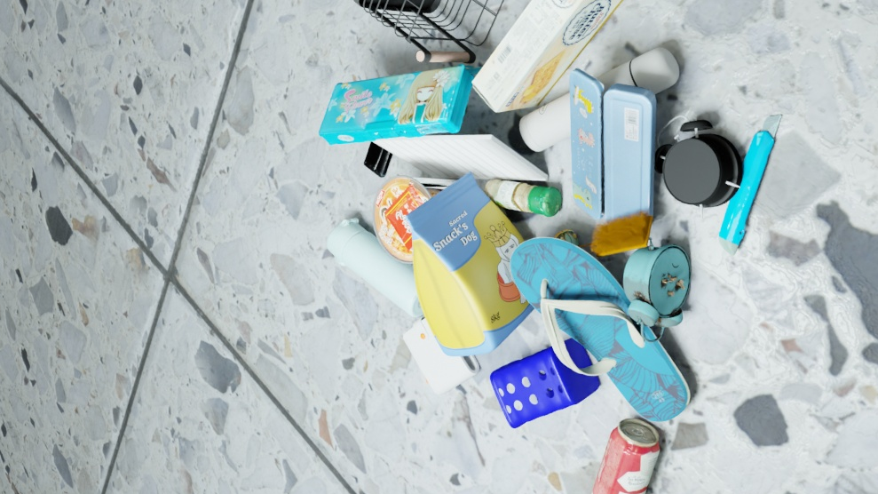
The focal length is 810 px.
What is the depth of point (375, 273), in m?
1.258
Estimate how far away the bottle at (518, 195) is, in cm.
113.0
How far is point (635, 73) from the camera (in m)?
1.011
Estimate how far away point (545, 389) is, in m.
1.078
